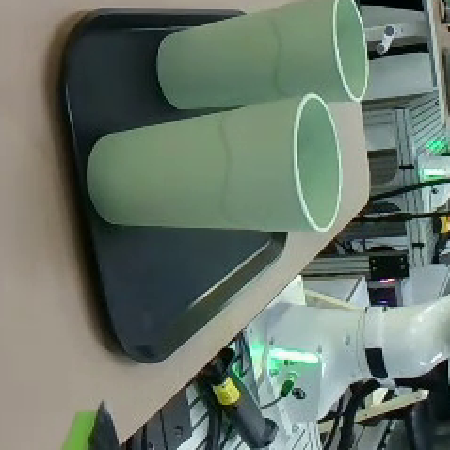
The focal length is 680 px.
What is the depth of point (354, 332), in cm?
94.1
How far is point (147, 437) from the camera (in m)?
0.674
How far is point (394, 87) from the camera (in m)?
2.634
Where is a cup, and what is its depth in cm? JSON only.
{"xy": [298, 48], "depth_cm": 47.9}
